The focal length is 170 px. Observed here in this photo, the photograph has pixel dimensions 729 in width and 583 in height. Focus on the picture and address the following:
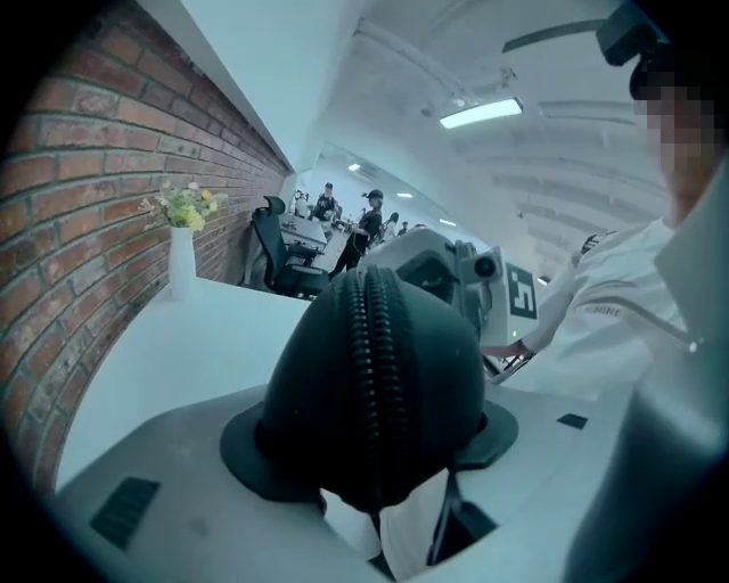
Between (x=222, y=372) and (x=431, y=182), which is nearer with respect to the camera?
(x=222, y=372)

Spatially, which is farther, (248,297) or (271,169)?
(271,169)

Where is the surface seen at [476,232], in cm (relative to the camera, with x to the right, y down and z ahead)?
(261.2, -141.1, 366.5)

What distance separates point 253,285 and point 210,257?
106.5 centimetres

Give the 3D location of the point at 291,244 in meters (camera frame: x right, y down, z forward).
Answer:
(-0.805, -0.490, 1.681)

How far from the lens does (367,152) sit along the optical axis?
247.8 cm

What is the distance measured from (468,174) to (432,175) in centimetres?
85.6

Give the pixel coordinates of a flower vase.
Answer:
(181, 261)

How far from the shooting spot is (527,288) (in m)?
0.14

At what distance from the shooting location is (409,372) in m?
0.08

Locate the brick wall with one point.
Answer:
(81, 172)

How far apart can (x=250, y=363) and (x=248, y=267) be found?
68.74 inches

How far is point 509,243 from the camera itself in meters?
3.83

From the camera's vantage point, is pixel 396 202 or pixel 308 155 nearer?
pixel 308 155

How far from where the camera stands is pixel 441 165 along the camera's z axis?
275.5cm

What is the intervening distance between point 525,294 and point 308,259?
1.85 metres

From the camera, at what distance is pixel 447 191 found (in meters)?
3.08

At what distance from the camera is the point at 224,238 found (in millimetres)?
948

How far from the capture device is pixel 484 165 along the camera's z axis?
268.2cm
